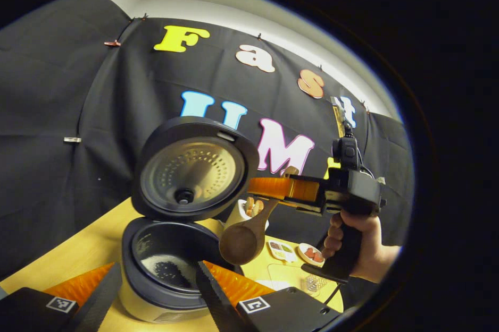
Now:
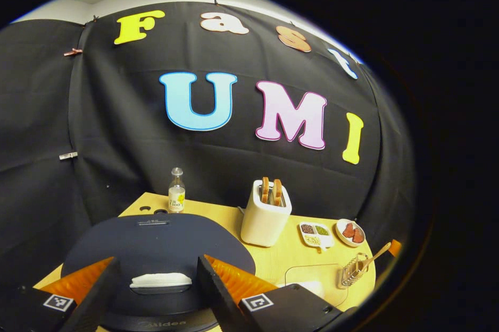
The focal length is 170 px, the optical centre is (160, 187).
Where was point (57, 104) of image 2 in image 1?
[79, 88]
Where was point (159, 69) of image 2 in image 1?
[184, 85]
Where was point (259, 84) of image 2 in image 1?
[263, 121]
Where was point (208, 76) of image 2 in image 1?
[224, 103]
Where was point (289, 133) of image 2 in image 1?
[273, 166]
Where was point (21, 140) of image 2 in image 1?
[36, 110]
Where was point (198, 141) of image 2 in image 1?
hidden
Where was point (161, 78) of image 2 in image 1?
[184, 94]
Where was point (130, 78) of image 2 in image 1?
[155, 86]
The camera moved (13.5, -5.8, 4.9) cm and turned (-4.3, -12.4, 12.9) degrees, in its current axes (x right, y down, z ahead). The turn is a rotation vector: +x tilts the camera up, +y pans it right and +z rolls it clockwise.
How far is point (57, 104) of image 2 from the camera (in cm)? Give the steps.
Match in image 1: (79, 88)
Lens distortion: too large to triangulate
Depth by eye ≈ 64.5 cm
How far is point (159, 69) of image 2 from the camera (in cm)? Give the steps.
Match in image 1: (184, 85)
Lens distortion: too large to triangulate
Depth by eye ≈ 59.9 cm
